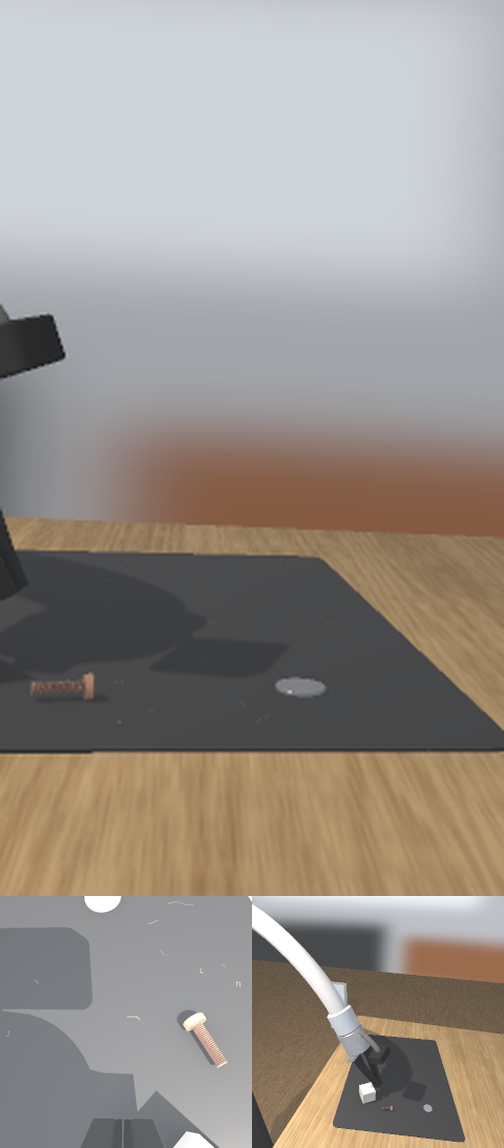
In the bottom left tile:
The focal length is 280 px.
The gap between the jaw tips and the bolt is about 0.066 meters.
The gap between the jaw tips and the coin is about 0.144 meters.
